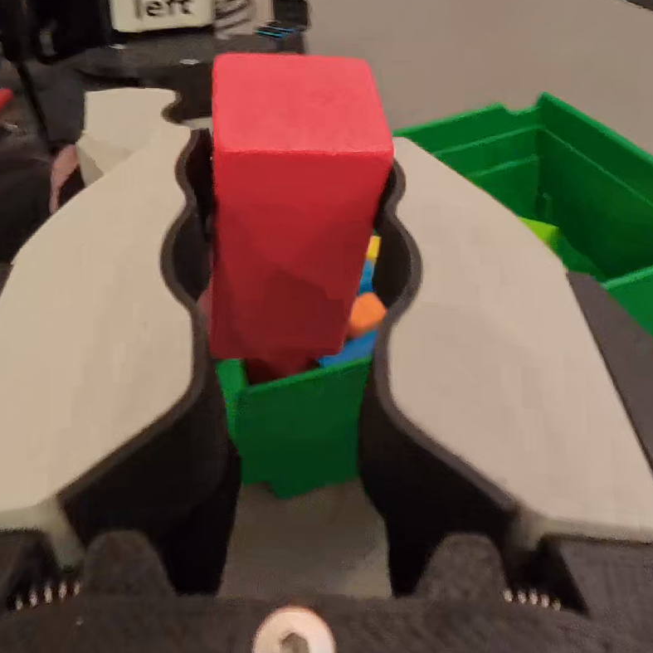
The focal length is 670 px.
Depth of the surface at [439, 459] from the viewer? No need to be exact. Approx. 7cm
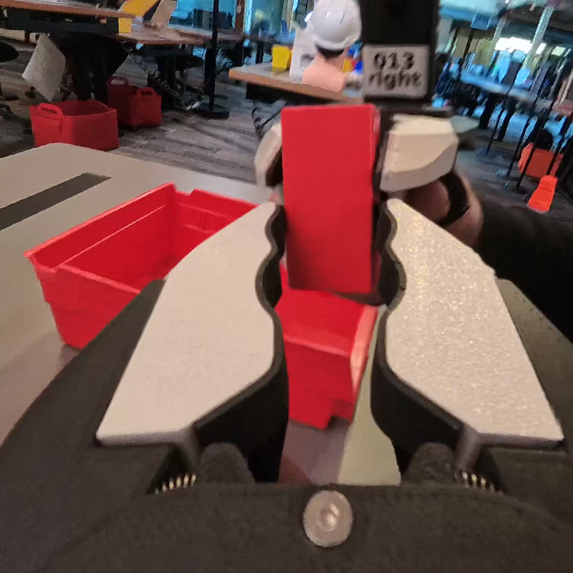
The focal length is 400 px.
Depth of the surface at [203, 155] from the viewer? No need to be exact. Approx. 306cm
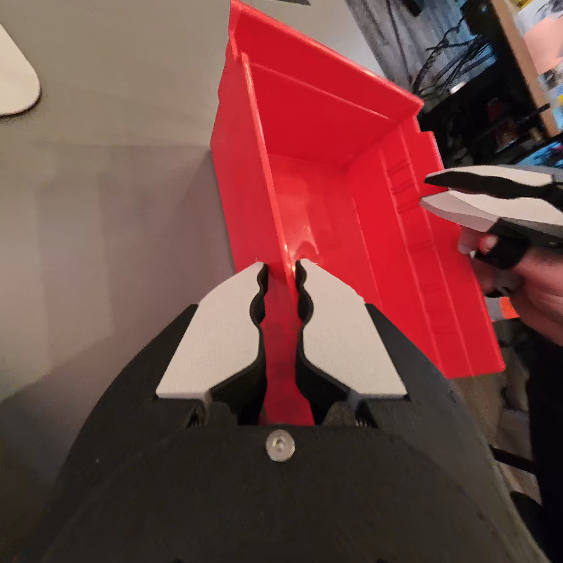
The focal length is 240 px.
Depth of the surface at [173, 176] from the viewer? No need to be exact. Approx. 20cm
